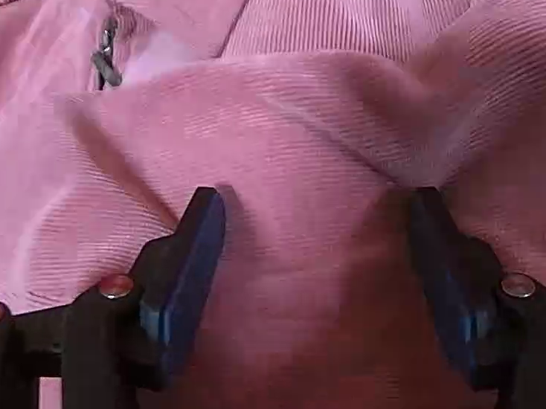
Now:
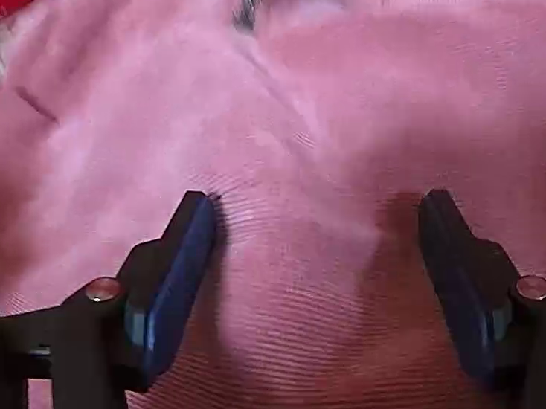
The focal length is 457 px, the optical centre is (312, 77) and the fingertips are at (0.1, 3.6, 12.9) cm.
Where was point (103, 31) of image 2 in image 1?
[2, 62]
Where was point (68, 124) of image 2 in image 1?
out of view
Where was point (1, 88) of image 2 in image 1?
out of view
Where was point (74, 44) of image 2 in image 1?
out of view
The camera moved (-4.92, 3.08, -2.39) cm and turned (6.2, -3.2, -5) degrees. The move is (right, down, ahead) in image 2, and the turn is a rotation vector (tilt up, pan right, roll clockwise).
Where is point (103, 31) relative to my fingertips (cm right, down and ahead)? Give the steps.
Same point in image 1: (2, 62)
Lens distortion: too large to triangulate
Estimated depth ≈ 29.0 cm
Right of the camera ≈ -14.3 cm
Down from the camera ≈ -3.1 cm
From the fingertips = (right, down, depth) - fingertips = (-14.3, -3.1, 29.0) - (0.1, 3.6, 12.9) = (-14.4, -6.7, 16.1) cm
Between the fingers? no
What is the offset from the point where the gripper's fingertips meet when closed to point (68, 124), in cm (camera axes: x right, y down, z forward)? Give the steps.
Same point in image 1: out of view, so can't triangulate
Estimated depth ≈ 22.6 cm
Right of the camera ≈ -13.5 cm
Down from the camera ≈ 2.6 cm
From the fingertips = (right, down, depth) - fingertips = (-13.5, 2.6, 22.6) - (0.1, 3.6, 12.9) = (-13.6, -1.0, 9.7) cm
Between the fingers? no
